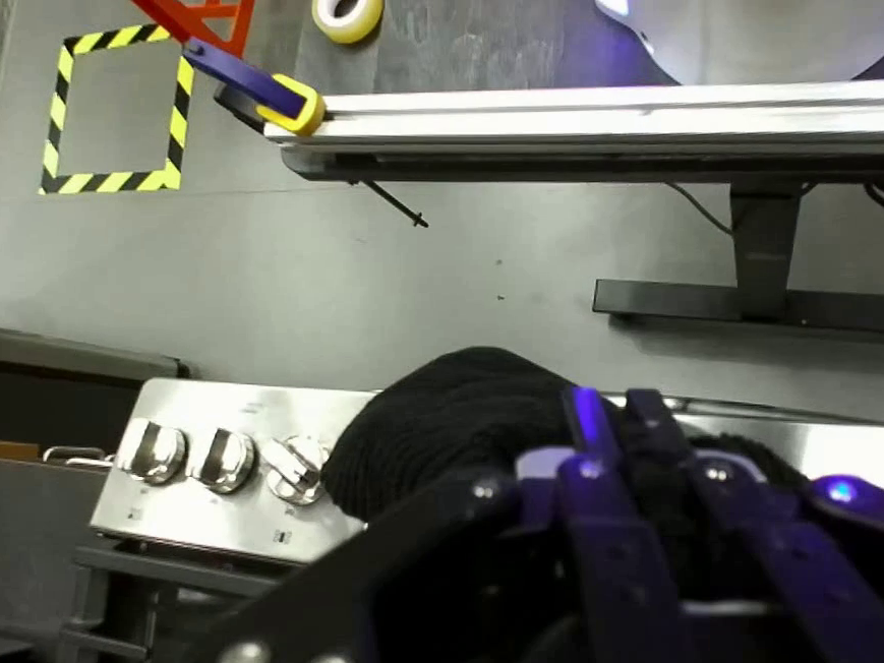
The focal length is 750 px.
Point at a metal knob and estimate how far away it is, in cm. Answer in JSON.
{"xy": [154, 445], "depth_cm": 59.2}
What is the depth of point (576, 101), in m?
0.396
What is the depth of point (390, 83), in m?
0.465
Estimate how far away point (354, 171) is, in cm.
49.5
